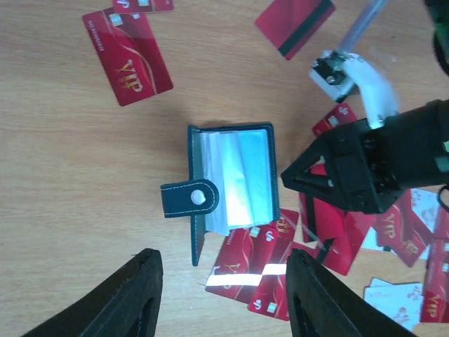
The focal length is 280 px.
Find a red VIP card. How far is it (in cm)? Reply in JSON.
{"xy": [123, 41], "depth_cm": 25.0}
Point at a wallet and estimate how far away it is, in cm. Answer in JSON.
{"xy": [229, 193], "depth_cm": 26.7}
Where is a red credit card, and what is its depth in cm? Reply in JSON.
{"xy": [289, 22], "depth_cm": 28.7}
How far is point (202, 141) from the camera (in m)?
0.263
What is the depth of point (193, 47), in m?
0.265
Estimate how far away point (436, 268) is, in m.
0.353
